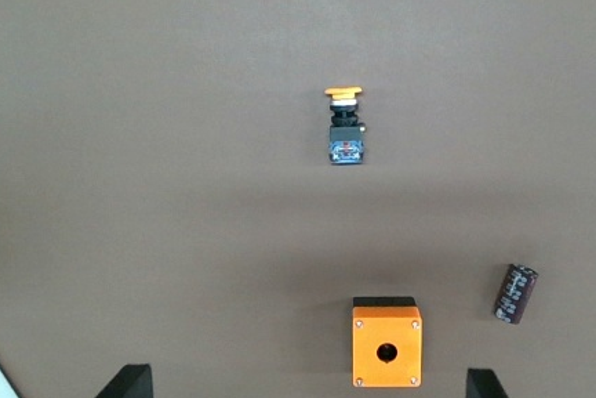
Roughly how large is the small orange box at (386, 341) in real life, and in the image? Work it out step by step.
Physical size ≈ 9.4 cm
Edges: (386, 297), (386, 386)
Size in the image = 386 - 297 = 89 px
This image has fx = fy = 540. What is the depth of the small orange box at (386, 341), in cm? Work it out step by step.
Depth = focal length * physical size / size in the image = 540 * 9.4 / 89 = 57.0 cm
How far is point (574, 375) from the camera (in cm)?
62.9
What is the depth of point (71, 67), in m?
0.57
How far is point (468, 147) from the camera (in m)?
0.59
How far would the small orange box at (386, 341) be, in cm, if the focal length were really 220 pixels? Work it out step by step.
Depth = focal length * physical size / size in the image = 220 * 9.4 / 89 = 23.2 cm
